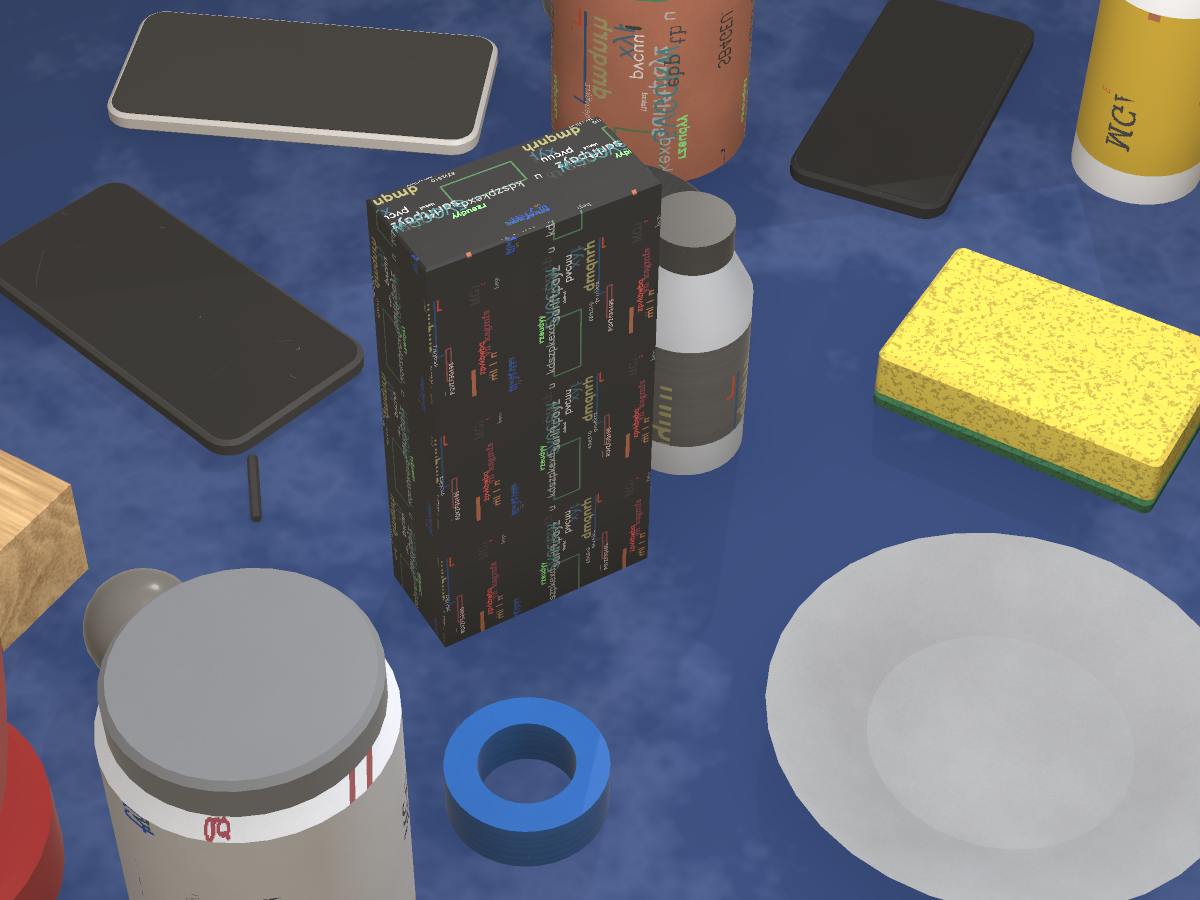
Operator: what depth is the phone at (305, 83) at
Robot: It's about 104.4cm away.
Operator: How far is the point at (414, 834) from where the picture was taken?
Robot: Its depth is about 78.1cm.
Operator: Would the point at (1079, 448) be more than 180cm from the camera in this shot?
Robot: No.
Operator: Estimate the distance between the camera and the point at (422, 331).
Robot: Close to 73.4cm.
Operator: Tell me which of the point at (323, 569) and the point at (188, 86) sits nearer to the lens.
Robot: Looks like the point at (323, 569).
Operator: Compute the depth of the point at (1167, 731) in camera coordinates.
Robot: The point at (1167, 731) sits about 80.3cm away.
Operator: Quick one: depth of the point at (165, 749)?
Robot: That's 63.2cm.
